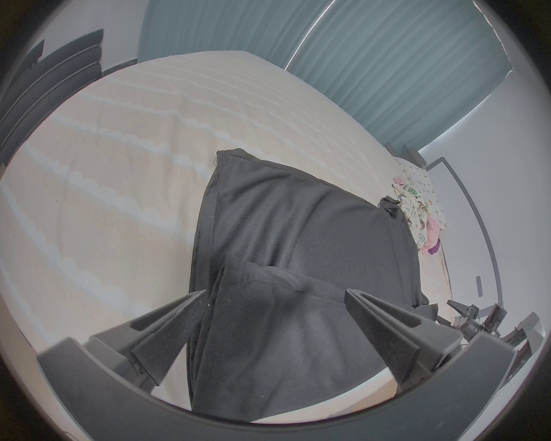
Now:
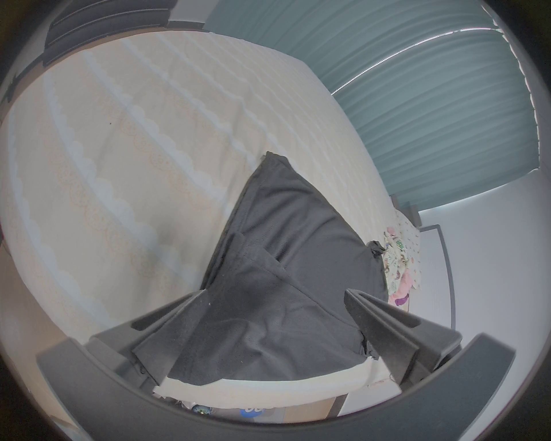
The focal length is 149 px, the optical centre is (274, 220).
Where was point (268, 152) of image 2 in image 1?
[218, 152]
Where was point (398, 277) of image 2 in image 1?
[423, 226]
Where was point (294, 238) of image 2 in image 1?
[284, 235]
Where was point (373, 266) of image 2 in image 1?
[394, 225]
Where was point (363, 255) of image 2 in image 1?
[378, 218]
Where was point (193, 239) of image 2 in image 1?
[161, 285]
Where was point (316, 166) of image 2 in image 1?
[287, 144]
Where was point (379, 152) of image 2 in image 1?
[355, 106]
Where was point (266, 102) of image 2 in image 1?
[206, 102]
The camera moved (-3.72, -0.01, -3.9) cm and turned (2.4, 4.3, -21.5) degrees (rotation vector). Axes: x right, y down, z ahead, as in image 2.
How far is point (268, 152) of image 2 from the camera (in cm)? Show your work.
In image 1: (218, 152)
Lens distortion: too large to triangulate
Depth by eye ≈ 20.9 cm
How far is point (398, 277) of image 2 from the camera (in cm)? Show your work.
In image 1: (423, 226)
Lens distortion: too large to triangulate
Depth by eye ≈ 50.7 cm
